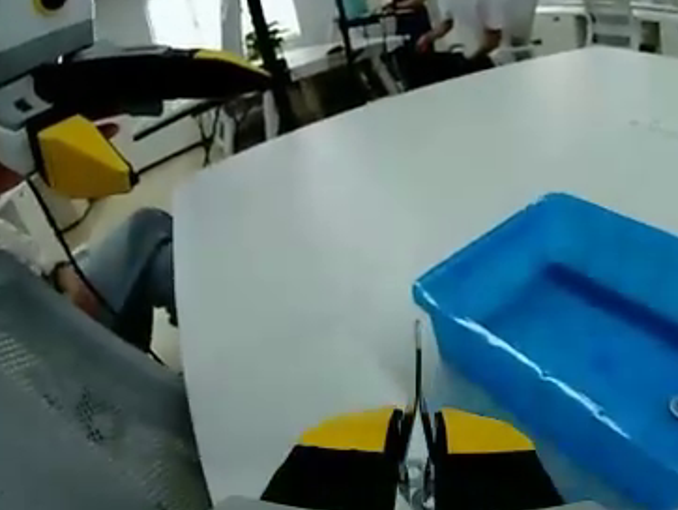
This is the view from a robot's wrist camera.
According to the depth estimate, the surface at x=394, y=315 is 10.0 in from the camera.
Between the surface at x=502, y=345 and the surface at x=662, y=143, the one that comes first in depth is the surface at x=502, y=345.
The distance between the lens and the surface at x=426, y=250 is 11.9 in.
